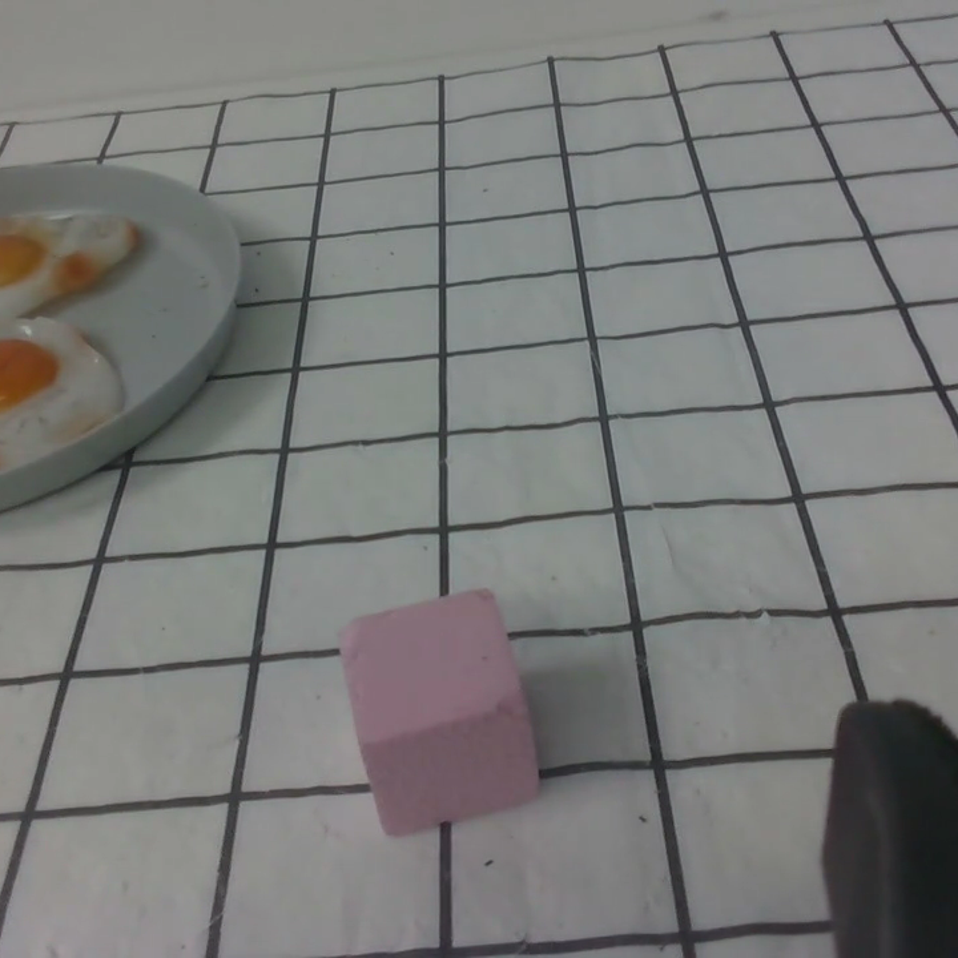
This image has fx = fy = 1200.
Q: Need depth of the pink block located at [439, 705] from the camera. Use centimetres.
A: It's about 24.4 cm away.
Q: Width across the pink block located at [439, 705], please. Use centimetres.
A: Around 3.5 cm across.
